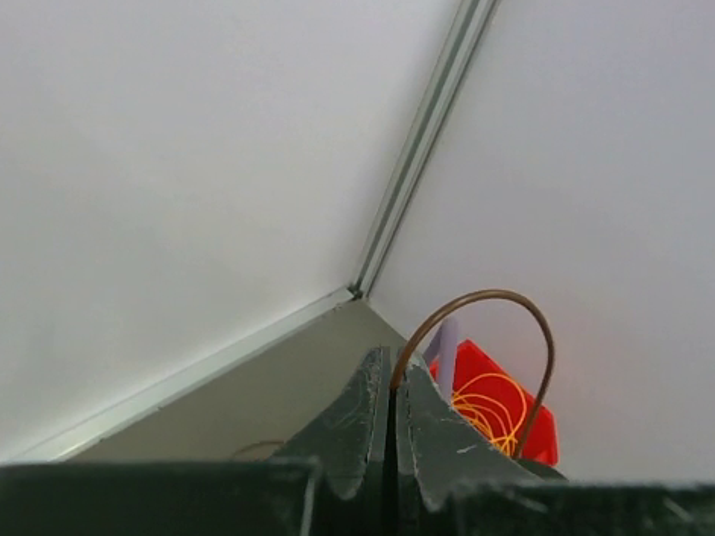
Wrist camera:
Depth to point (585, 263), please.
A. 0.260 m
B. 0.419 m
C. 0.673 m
C.
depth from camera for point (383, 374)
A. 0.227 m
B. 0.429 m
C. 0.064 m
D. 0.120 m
D.
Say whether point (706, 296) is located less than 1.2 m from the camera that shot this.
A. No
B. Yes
B.
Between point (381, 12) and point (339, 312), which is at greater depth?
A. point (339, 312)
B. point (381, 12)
A.
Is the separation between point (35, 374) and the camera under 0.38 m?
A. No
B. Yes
A.
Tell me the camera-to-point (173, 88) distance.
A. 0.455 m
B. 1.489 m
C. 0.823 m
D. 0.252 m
A.
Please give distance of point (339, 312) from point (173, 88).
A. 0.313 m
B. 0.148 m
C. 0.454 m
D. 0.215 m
C.
